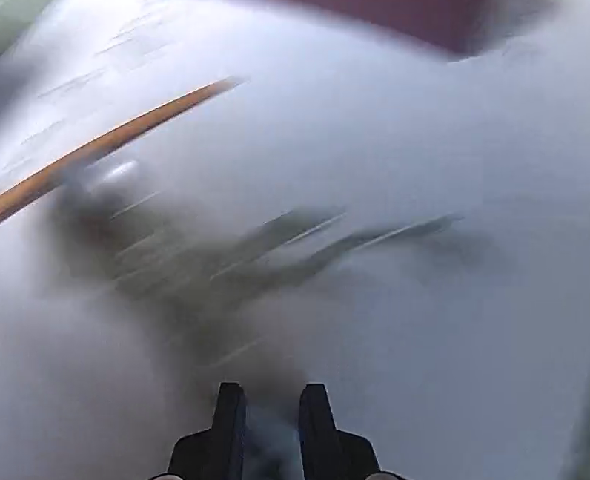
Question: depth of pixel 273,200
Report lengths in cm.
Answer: 16.0 cm

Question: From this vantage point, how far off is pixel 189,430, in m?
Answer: 0.127 m

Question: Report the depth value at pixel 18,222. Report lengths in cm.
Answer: 15.7 cm

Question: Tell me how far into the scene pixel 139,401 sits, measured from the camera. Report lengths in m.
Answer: 0.130 m

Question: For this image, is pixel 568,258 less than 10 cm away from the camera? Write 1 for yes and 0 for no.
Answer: 0

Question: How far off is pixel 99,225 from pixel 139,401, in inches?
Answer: 2.6 in

